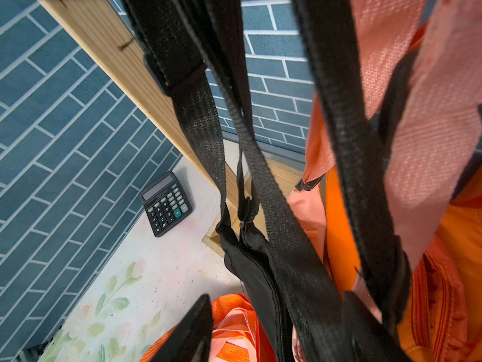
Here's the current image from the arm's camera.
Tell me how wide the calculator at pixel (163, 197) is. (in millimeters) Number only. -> 117
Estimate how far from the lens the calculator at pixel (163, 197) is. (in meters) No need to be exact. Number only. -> 0.61
